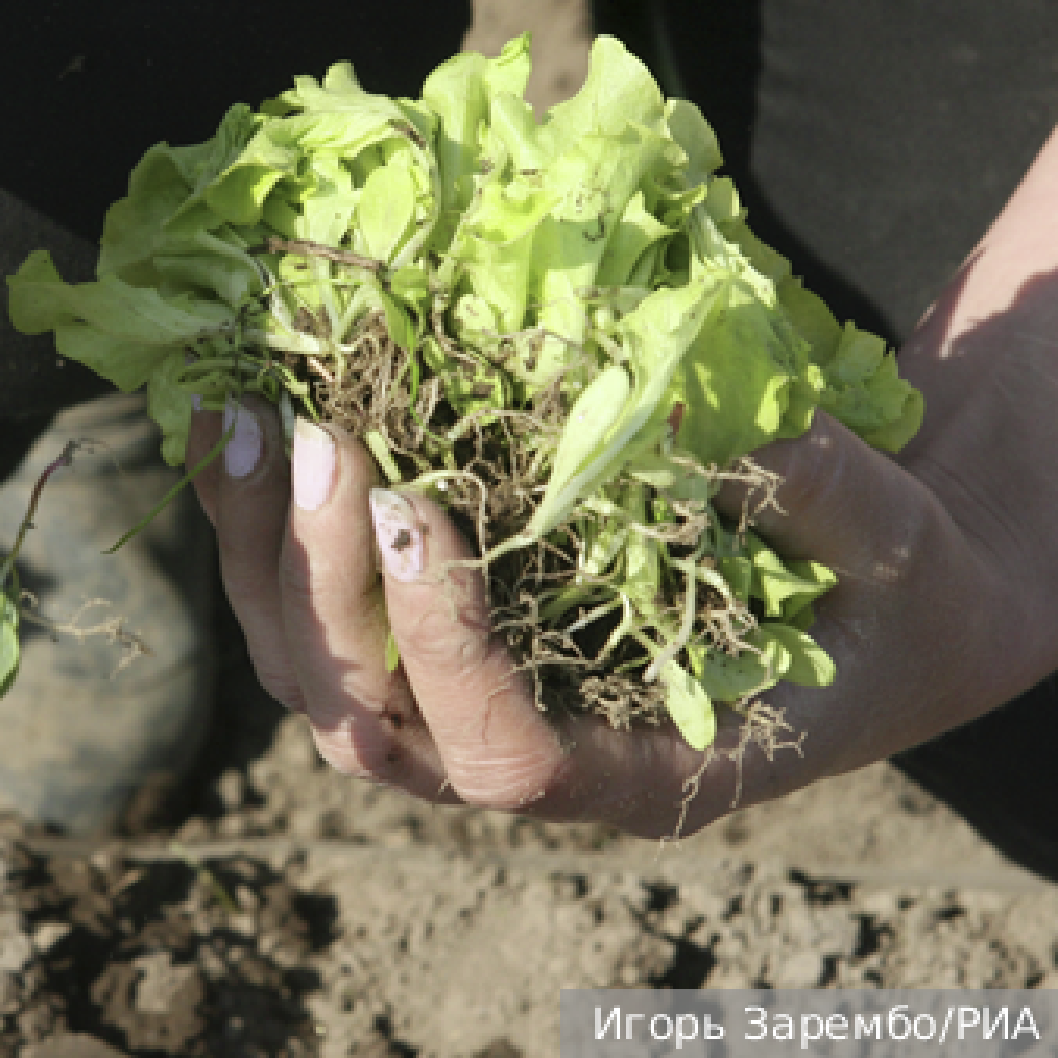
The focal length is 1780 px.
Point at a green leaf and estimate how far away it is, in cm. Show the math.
Location: (114, 320)
Opposite edges: (14, 298), (223, 336)
Size in the image = √((223 − 14)² + (336 − 298)²) = 212 px
Actual size ≈ 3.3 cm
Distance from the camera = focal length × actual size ÷ size in the image = 1780 × 3.3 ÷ 212 = 27.7 cm
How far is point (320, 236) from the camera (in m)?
0.270
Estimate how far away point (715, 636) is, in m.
0.272
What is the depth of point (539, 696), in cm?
28.1
